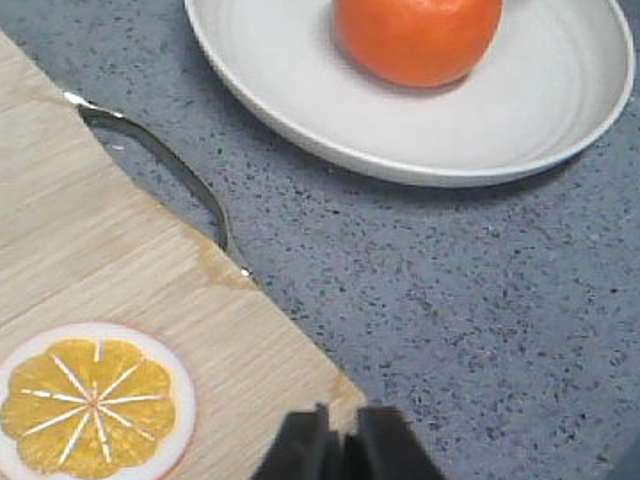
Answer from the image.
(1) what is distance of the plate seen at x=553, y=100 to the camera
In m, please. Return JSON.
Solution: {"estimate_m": 0.399}
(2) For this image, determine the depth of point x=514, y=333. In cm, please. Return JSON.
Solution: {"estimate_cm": 31.7}
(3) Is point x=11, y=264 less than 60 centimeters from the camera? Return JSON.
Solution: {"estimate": true}
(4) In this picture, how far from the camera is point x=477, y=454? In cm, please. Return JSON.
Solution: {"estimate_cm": 28.4}
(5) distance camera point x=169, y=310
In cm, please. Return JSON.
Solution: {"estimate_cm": 28.1}
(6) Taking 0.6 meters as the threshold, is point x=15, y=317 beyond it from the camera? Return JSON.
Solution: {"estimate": false}
